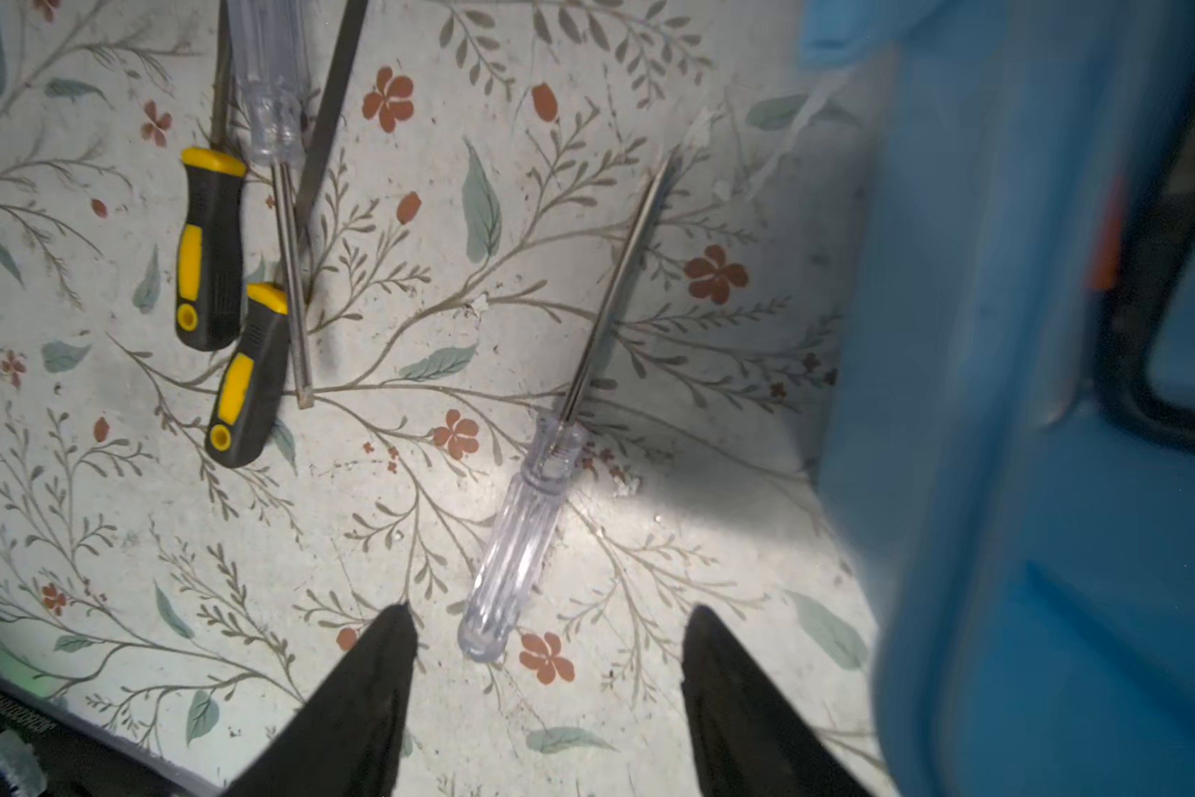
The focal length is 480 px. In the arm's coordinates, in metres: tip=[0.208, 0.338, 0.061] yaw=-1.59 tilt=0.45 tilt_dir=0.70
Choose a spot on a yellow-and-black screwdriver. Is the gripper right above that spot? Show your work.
Yellow-and-black screwdriver: at (212, 235)
Spot straight below the gripper: (595, 520)
Gap right in the image ≈ -0.123 m
Gap up in the image ≈ 0.081 m
Image right, in the arm's axes = (cos(yaw), sin(yaw)) = (cos(-1.59), sin(-1.59)) = (-0.019, -1.000)
Image up, in the arm's axes = (-sin(yaw), cos(yaw)) = (1.000, -0.019)
Move = gap right × image right + gap up × image up = -0.123 × (-0.019, -1.000) + 0.081 × (1.000, -0.019) = (0.083, 0.121) m
New position = tip + move = (0.208, 0.338) + (0.083, 0.121) = (0.291, 0.459) m
Distance to move = √(0.083² + 0.121²) = 0.147 m
Lined up (within 0.02 m)? 0.147 ≥ 0.02, so no
